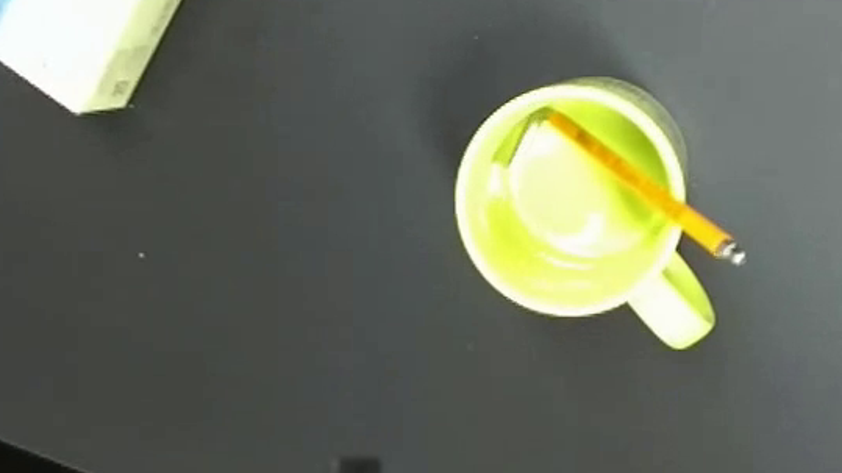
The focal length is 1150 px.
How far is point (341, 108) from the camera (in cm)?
53.0
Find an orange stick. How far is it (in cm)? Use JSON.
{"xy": [683, 213], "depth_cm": 40.3}
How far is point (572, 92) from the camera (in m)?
0.411
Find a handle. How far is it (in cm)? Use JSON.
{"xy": [669, 303], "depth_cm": 44.6}
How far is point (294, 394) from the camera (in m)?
0.578
